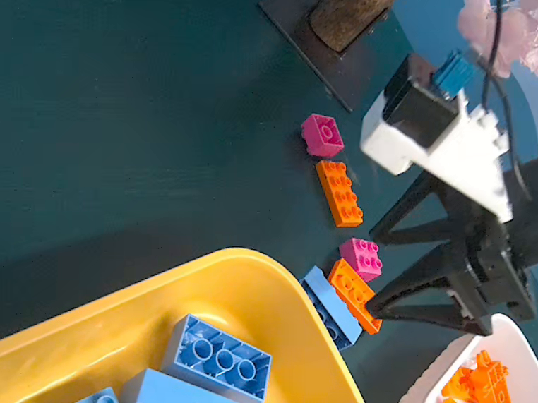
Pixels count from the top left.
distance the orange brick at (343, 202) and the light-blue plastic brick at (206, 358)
Roughly 0.221 m.
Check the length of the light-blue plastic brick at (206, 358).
Roughly 0.067 m.
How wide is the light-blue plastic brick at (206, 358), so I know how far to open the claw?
Roughly 0.036 m.
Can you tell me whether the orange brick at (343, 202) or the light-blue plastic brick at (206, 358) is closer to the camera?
The light-blue plastic brick.
